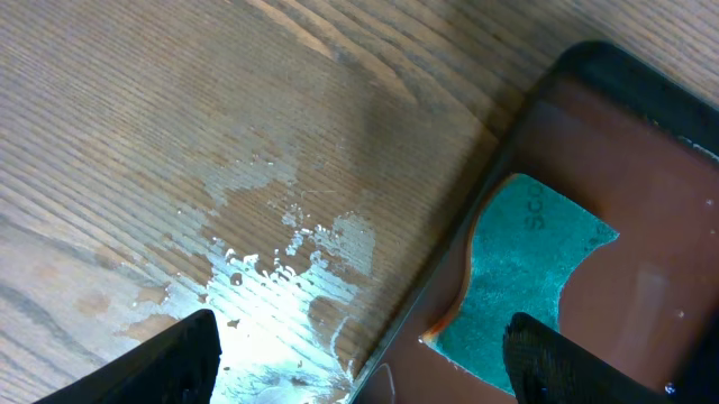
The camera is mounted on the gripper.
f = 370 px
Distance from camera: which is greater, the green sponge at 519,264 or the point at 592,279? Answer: the point at 592,279
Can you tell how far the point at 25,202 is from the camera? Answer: 0.235 m
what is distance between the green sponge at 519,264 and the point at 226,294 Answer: 0.183 m
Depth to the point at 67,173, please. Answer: 0.234 m
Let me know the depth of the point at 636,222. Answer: 0.238 m
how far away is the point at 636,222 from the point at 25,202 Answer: 0.400 m
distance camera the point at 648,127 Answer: 0.237 m
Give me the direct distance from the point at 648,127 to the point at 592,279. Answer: 0.107 m
